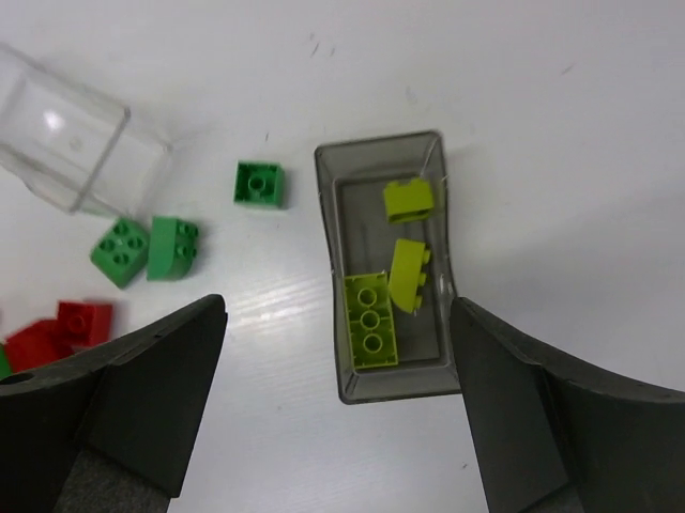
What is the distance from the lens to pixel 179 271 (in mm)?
315

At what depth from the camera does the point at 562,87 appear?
1.053 feet

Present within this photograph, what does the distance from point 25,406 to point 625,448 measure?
0.275 feet

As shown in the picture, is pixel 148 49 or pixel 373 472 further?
pixel 148 49

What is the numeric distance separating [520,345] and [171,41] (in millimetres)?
374

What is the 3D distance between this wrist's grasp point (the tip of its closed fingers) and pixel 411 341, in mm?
176

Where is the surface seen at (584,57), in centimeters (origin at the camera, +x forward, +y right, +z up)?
(32.2, 18.1, 15.2)

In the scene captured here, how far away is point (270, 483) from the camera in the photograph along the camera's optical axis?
31.0 centimetres

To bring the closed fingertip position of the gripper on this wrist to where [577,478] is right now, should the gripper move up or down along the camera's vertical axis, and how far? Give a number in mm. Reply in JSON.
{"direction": "down", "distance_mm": 17}

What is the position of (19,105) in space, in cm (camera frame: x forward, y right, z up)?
(35.4, -28.3, 12.6)

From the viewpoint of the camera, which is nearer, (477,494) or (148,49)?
(477,494)

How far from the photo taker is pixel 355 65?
0.335 meters

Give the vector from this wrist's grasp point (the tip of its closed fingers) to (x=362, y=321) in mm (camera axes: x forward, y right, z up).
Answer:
(146, 13, -28)

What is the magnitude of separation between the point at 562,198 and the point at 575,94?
82 millimetres

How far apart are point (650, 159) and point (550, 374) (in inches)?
12.24

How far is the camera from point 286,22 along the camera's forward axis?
0.343 meters

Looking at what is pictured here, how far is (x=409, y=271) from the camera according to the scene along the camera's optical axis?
28.2 centimetres

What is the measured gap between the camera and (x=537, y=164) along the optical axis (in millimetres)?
317

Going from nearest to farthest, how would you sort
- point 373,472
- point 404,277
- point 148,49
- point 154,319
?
1. point 404,277
2. point 373,472
3. point 154,319
4. point 148,49

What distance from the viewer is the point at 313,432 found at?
1.021ft

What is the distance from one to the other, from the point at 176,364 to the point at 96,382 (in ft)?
0.109

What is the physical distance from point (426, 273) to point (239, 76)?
21.9cm

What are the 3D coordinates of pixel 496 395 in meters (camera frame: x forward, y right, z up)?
(0.102, 0.035, -0.035)

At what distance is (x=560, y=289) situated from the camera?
0.307 metres

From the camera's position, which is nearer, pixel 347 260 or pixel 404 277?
pixel 404 277

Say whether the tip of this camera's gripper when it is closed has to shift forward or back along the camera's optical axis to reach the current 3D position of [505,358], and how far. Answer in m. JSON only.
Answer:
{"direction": "back", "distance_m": 0.054}

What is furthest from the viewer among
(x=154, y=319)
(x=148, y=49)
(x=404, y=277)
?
(x=148, y=49)
